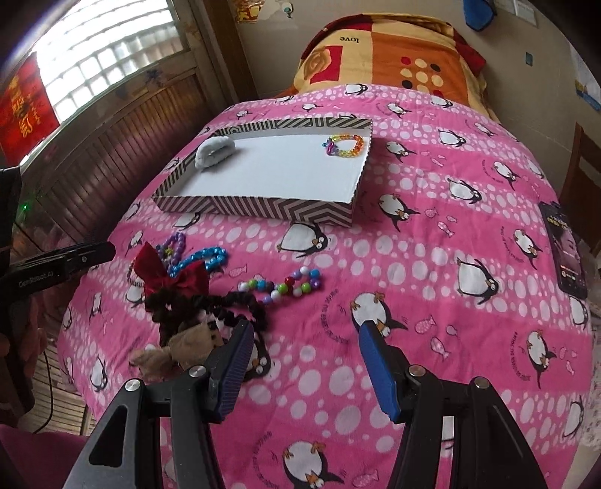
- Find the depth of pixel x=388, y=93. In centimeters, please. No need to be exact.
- approx. 37 centimeters
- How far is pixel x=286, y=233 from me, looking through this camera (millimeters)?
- approx. 258 millimeters
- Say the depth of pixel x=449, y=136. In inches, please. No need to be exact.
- approx. 12 inches
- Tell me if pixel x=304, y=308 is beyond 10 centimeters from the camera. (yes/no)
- yes
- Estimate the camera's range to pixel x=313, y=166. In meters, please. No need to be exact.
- approx. 0.32 meters
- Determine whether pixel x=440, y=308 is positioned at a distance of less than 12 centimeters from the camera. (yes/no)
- no
